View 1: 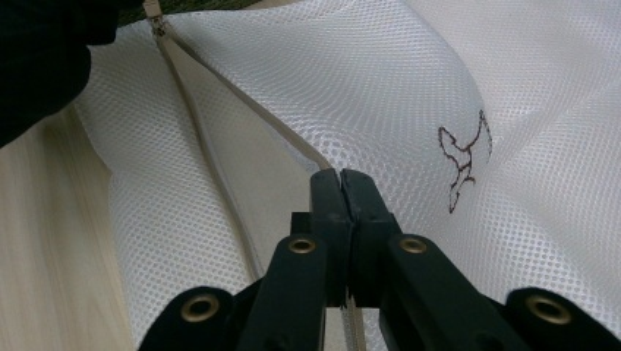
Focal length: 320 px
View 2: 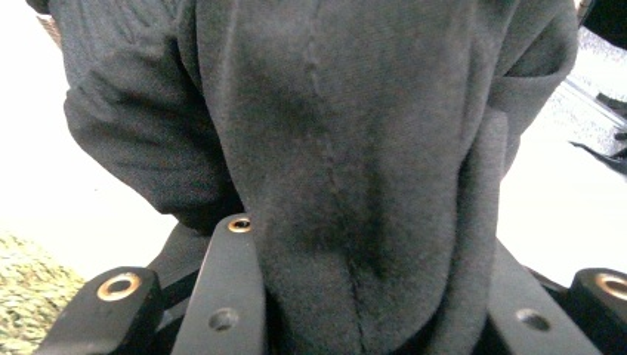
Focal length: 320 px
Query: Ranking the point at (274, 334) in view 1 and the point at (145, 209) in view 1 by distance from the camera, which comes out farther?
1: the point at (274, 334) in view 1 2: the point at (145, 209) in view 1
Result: 2: the point at (145, 209) in view 1
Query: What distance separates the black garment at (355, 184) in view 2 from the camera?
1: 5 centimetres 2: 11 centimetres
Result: 1: 5 centimetres
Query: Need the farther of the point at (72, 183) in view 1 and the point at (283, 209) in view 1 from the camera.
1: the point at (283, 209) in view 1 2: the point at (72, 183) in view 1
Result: 2: the point at (72, 183) in view 1
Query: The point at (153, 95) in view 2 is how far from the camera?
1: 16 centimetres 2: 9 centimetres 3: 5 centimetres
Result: 2: 9 centimetres
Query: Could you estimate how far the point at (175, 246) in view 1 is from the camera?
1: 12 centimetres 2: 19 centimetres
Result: 2: 19 centimetres
